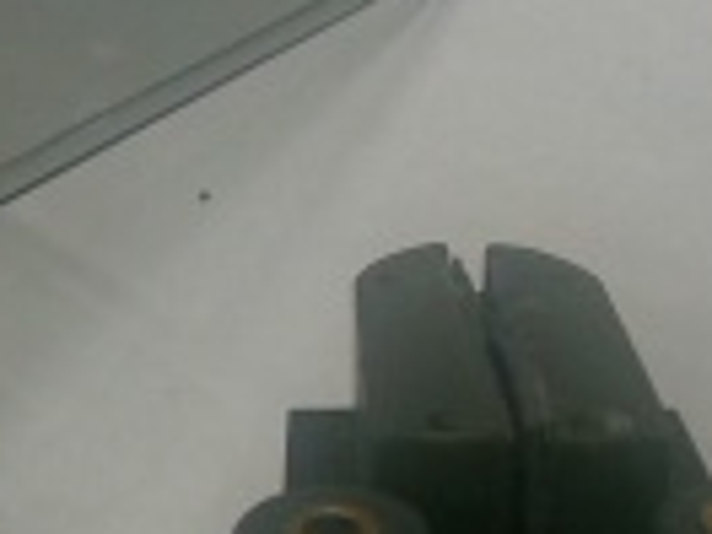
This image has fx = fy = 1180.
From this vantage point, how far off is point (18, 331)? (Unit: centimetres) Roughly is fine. 18
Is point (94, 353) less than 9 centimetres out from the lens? no
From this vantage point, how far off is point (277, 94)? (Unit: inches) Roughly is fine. 8
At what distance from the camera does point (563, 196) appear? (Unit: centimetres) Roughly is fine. 17
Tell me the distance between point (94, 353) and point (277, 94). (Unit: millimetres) 55
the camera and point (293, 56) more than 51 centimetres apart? no
